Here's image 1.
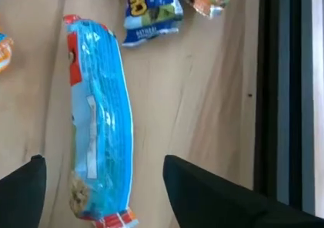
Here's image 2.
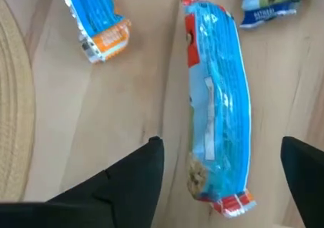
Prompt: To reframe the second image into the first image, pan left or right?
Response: right

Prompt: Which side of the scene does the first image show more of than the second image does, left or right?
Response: right

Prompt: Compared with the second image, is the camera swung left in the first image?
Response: no

